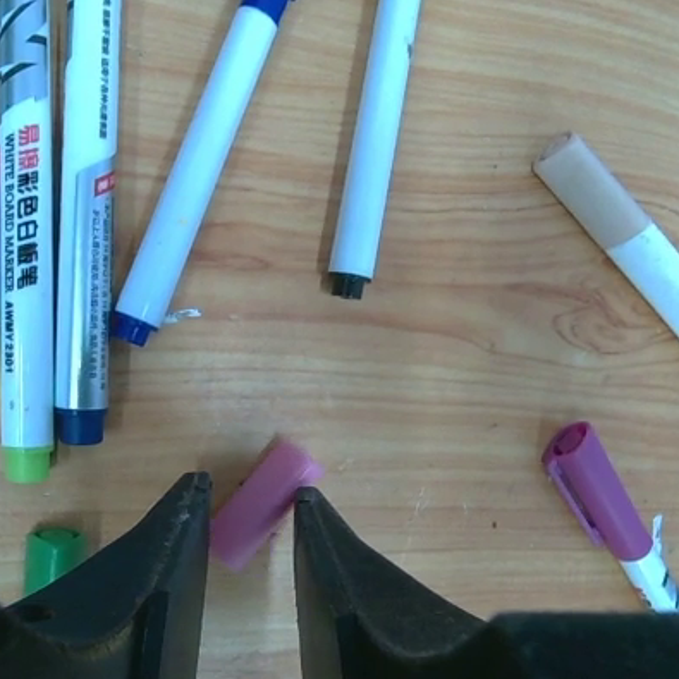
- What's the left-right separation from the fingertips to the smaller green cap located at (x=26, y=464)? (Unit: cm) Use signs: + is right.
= -4.4
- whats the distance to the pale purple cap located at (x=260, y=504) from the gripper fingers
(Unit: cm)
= 0.3
